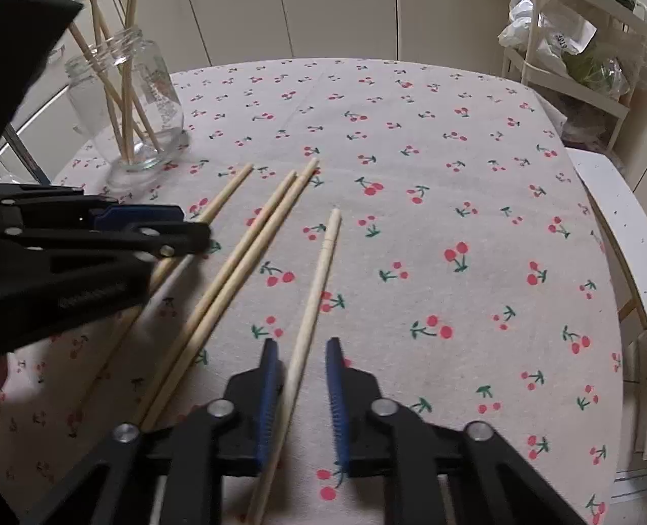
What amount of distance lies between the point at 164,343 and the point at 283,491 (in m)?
0.090

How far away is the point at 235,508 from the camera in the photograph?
91 mm

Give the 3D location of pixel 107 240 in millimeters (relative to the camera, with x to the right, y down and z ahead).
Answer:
(-76, -9, 92)

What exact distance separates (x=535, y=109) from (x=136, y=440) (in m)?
0.351

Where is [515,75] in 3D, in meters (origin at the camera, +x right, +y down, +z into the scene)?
(0.566, -0.545, 0.659)

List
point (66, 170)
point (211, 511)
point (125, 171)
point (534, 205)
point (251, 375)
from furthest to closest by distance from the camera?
1. point (66, 170)
2. point (125, 171)
3. point (534, 205)
4. point (251, 375)
5. point (211, 511)

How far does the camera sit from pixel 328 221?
169mm

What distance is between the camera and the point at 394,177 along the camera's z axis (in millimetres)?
184

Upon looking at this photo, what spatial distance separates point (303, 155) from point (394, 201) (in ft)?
0.242

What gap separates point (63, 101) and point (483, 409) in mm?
1388

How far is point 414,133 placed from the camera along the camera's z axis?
0.689ft

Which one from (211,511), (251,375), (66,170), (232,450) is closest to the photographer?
(211,511)

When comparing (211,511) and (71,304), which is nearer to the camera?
(211,511)

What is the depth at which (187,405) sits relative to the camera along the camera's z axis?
11.8 centimetres

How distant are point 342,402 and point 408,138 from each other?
18.8 centimetres

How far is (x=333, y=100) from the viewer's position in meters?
0.247

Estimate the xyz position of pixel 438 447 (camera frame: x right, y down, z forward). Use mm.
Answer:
(29, 45, 64)

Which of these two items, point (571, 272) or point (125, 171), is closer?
point (571, 272)

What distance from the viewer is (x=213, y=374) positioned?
0.414 feet

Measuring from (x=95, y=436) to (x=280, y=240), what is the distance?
146 mm

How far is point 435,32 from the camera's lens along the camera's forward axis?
0.712 metres

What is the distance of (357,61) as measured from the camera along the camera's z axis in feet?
0.958

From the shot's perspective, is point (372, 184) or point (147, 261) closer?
point (147, 261)
